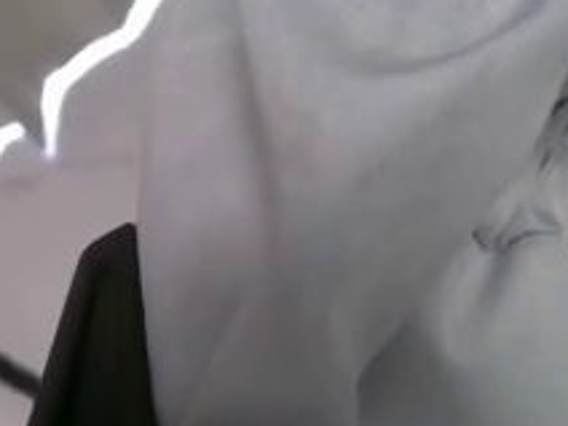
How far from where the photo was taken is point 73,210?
1.373m

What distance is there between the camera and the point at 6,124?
1441mm

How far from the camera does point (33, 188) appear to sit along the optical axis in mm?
1415

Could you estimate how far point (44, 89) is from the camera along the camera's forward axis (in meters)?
1.463

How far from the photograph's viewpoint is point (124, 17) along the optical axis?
1494 mm

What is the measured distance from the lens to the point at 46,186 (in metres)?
1.408
